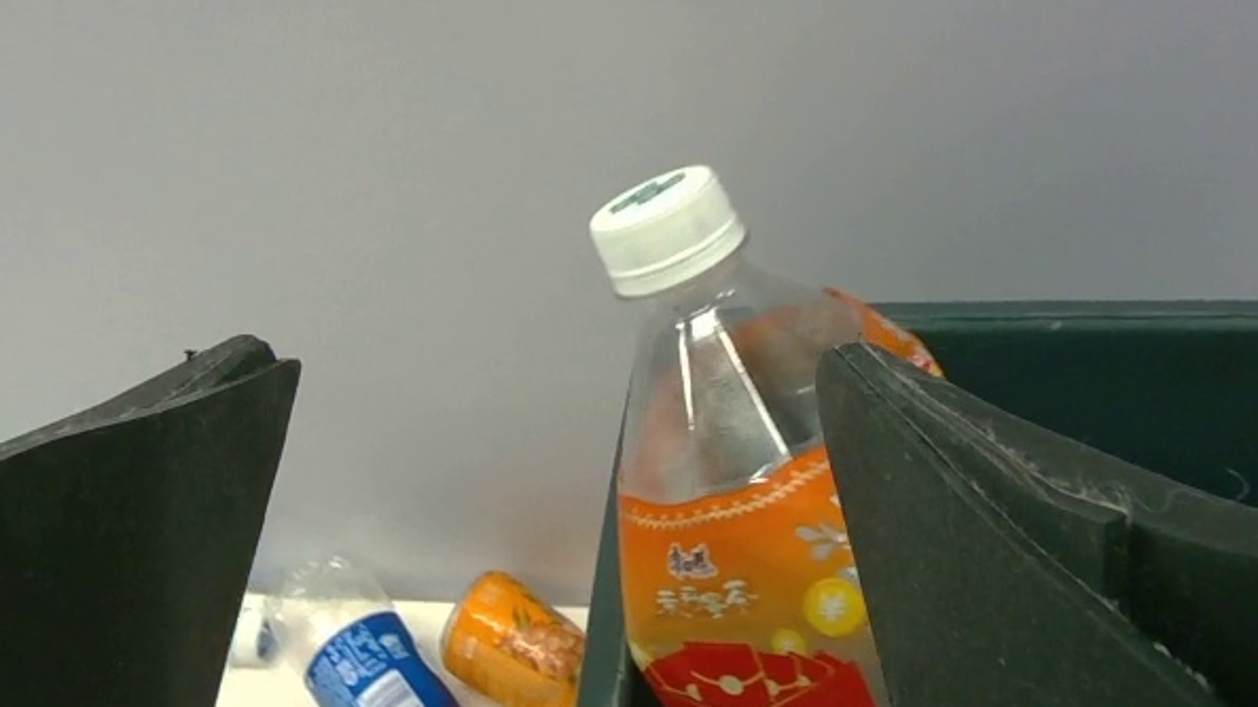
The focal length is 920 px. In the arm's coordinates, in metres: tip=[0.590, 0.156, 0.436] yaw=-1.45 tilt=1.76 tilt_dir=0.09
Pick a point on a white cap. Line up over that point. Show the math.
White cap: at (666, 229)
Going straight down, the gripper lands at: (602, 616)
Gap right in the picture ≈ 0.022 m
Gap up in the picture ≈ 0.038 m
Picture right, in the arm's axes = (cos(yaw), sin(yaw)) = (cos(-1.45), sin(-1.45)) = (0.121, -0.993)
Picture up, in the arm's axes = (-sin(yaw), cos(yaw)) = (0.993, 0.121)
Move = gap right × picture right + gap up × picture up = 0.022 × (0.121, -0.993) + 0.038 × (0.993, 0.121) = (0.040, -0.017) m
New position = tip + move = (0.590, 0.156) + (0.040, -0.017) = (0.630, 0.139) m
Distance to move = √(0.040² + (-0.017)²) = 0.043 m
Lined up before the move (within 0.02 m)? 0.043 ≥ 0.02, so no
